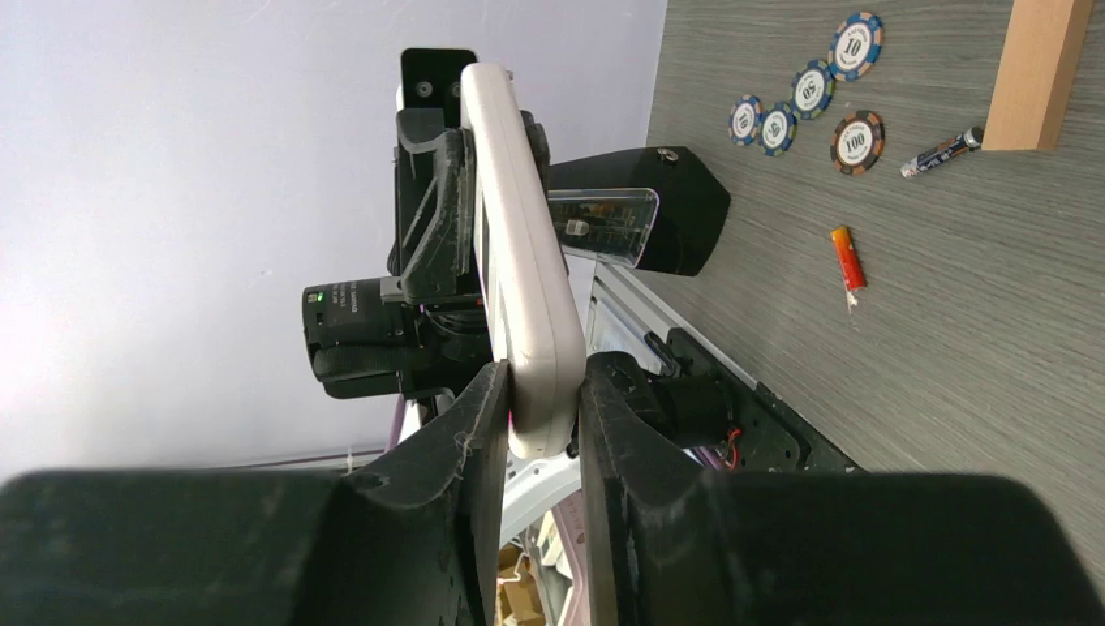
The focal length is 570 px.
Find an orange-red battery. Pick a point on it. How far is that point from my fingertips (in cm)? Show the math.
Where the fingertips would meet: pixel (543, 379), depth ≈ 14.9 cm
Orange-red battery: pixel (842, 240), depth ≈ 36.6 cm
Forward = object depth - fingertip depth = 36.6 - 14.9 = 21.7 cm
Right of the fingertips ≈ 19.0 cm
Down from the fingertips ≈ -6.5 cm
Distance = √(forward² + right² + down²) = √(21.7² + 19.0² + (-6.5)²) = 29.6 cm
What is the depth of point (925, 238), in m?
0.320
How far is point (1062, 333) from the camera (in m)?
0.259
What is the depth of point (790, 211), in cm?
42.1
